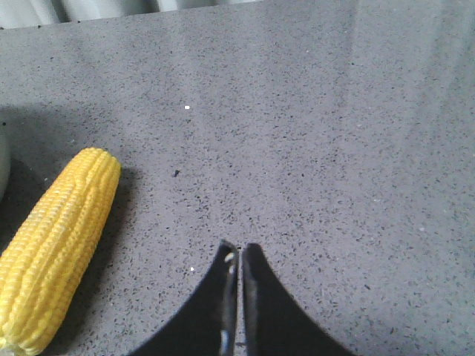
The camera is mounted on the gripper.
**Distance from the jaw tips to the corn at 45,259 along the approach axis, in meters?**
Approx. 0.094 meters.

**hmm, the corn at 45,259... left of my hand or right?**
Left, no doubt.

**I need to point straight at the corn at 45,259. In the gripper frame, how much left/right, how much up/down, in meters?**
Go 0.119 meters left and 0.059 meters down.

